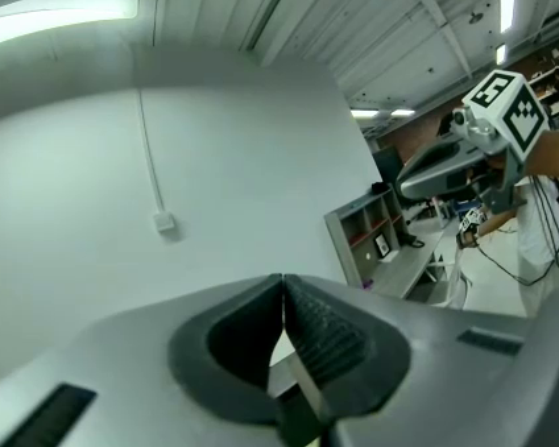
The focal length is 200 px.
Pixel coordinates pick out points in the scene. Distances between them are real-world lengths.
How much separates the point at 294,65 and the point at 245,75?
63.8 centimetres

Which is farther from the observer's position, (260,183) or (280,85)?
(280,85)

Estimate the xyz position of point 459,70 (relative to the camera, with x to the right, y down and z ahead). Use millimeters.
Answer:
(4241, -3281, 2698)

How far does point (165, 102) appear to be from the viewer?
963 mm

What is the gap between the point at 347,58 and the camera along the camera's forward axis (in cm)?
181.4

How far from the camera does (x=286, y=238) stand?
1278 millimetres

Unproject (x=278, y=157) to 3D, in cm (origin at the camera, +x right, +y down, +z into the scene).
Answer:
(-0.6, -45.2, 131.5)

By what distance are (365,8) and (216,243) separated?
2.330 m

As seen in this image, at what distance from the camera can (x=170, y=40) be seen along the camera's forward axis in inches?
36.85

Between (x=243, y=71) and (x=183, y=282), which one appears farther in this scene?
(x=243, y=71)

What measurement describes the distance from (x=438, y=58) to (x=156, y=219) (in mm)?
4580

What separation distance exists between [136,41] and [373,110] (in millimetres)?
3436

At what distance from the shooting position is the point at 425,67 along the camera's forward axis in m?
2.391

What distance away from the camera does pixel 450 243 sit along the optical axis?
99.29 inches

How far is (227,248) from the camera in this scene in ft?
3.588

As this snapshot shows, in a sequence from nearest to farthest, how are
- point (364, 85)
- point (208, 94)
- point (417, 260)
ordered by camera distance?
point (208, 94)
point (417, 260)
point (364, 85)

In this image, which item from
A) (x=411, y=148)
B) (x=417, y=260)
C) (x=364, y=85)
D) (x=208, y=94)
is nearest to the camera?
(x=208, y=94)

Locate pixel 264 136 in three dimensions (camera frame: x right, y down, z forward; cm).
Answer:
(-10.9, -59.6, 127.6)

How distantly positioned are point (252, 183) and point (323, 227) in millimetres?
605

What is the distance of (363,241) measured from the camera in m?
1.624

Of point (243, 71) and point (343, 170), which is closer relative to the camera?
point (243, 71)

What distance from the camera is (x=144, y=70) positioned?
2.925ft

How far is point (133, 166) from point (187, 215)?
0.387 meters
